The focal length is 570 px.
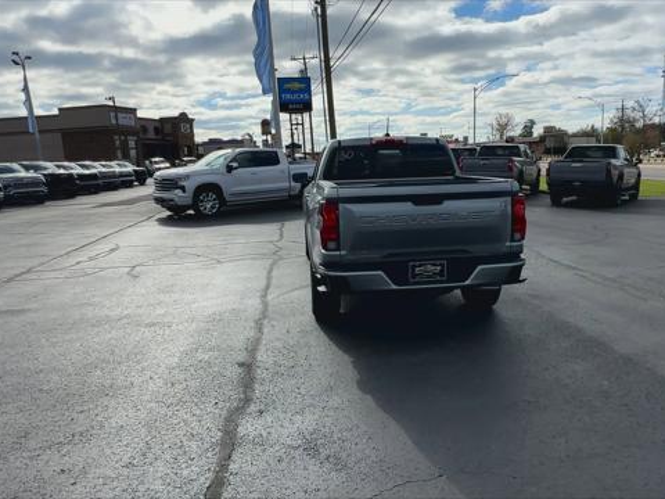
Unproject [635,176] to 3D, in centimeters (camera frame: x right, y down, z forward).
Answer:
(1002, -241, 1835)

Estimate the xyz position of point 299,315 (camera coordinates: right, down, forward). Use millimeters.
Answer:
(-357, 733, 6432)

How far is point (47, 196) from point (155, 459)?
26989 mm

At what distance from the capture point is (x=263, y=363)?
5019mm

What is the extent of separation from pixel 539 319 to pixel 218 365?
3.34 m

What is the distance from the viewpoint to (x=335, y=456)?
3.47m

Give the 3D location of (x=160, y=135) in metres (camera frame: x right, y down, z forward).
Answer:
(-23.16, -15.42, 79.27)

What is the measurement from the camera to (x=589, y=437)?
352 cm

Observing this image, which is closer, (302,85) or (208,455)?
(208,455)

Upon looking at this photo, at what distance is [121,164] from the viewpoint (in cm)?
3915

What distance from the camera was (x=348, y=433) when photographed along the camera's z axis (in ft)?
12.3

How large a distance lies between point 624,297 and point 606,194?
1110 centimetres

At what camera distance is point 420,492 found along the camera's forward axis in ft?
10.0

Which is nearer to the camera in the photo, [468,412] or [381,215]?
[468,412]

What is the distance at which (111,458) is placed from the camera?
3622 mm

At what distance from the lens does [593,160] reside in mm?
17147

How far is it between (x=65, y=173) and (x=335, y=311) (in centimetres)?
2662

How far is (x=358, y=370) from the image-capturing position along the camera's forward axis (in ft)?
15.7

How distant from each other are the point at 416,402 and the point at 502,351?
4.35 feet

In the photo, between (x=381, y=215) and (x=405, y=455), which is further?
(x=381, y=215)

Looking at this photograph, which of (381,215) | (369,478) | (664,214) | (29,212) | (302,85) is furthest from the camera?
(302,85)

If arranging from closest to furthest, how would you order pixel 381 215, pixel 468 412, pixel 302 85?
pixel 468 412 → pixel 381 215 → pixel 302 85

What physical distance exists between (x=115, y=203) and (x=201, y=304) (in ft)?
61.8
